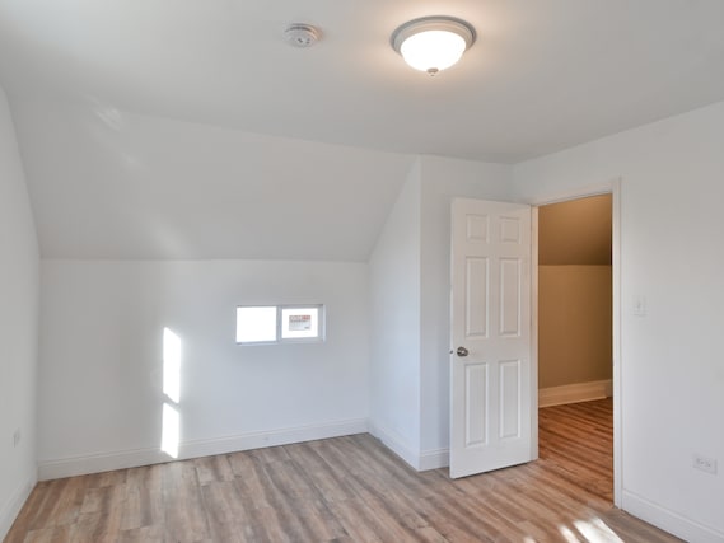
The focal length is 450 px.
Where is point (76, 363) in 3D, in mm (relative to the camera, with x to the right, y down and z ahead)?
(-2186, 702, 3445)

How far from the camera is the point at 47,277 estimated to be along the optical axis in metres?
3.38

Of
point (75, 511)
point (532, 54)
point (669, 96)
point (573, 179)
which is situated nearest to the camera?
point (532, 54)

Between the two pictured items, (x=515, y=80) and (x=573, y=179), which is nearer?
(x=515, y=80)

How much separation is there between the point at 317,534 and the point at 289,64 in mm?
2592

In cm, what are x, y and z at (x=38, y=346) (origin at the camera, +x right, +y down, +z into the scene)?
(-239, 55, 332)

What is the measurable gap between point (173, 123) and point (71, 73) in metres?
0.70

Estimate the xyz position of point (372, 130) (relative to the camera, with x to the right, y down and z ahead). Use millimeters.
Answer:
(70, -969, 3074)

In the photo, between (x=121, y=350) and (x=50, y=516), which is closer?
(x=50, y=516)

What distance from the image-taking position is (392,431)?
3972 mm

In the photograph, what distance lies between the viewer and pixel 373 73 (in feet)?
7.24

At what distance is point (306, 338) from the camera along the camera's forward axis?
14.0 feet

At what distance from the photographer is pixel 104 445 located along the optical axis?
3.51 m

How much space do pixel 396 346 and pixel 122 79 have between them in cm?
278

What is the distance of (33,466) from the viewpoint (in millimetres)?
3209

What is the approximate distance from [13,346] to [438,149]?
3.17 meters

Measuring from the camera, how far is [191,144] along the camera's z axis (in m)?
3.05

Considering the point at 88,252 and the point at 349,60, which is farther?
the point at 88,252

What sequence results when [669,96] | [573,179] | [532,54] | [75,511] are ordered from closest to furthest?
[532,54] < [669,96] < [75,511] < [573,179]

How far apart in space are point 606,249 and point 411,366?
328cm

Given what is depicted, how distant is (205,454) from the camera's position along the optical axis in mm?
3804

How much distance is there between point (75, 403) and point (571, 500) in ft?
12.1

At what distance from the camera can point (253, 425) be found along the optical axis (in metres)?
4.02
